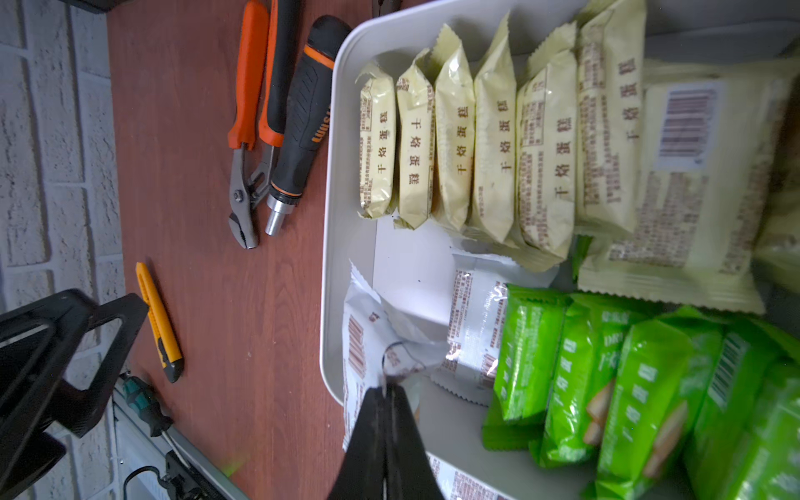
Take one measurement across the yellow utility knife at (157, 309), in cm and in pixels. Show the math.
Actual span ≈ 15.8 cm
Opposite edges: (143, 263), (178, 379)
Span in the image = √((178 - 143)² + (379 - 263)²) = 121 px
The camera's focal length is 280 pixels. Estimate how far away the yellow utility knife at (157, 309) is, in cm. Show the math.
Distance from the camera = focal length × actual span / span in the image = 280 × 15.8 / 121 = 36.6 cm
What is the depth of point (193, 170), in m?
0.32
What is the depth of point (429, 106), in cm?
13.0
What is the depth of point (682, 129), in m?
0.10
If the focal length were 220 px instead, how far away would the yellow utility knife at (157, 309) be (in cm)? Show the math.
Distance from the camera = focal length × actual span / span in the image = 220 × 15.8 / 121 = 28.7 cm
